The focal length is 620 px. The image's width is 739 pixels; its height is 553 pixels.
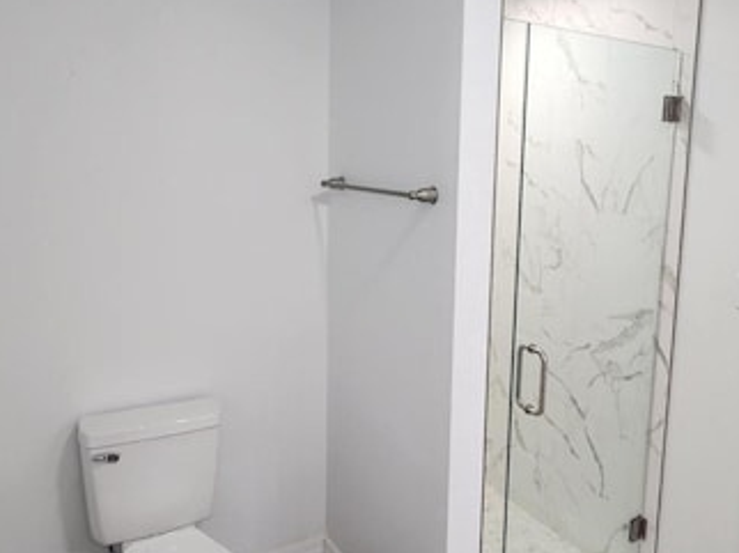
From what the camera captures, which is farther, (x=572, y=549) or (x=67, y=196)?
(x=572, y=549)

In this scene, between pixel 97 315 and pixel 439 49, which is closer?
pixel 439 49

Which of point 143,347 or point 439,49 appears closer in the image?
point 439,49

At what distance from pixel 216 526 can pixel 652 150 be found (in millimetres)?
2027

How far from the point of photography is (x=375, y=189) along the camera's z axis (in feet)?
6.15

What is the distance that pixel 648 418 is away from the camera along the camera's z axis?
2.20 meters

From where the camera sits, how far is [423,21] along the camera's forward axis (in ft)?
5.36

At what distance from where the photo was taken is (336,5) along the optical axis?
2110 millimetres

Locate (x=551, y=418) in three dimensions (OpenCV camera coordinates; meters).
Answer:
(0.67, 0.51, 2.19)

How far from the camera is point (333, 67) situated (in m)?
2.16

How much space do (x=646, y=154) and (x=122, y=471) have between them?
1941mm

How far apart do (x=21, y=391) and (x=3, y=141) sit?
723mm

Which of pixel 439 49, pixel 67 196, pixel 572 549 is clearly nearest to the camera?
pixel 439 49

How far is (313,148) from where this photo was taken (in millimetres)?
2218

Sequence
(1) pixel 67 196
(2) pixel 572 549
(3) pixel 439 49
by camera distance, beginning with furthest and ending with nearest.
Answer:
(2) pixel 572 549 → (1) pixel 67 196 → (3) pixel 439 49

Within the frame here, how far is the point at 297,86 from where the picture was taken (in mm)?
2154

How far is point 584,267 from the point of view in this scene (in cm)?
206

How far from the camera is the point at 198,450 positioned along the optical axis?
204cm

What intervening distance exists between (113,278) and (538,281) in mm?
1331

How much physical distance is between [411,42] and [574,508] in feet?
5.83

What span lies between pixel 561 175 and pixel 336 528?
5.17ft

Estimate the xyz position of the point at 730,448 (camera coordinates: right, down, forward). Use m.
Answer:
(1.18, 0.56, 1.92)

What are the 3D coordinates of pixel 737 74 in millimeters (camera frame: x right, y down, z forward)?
(1157, -633, 1783)
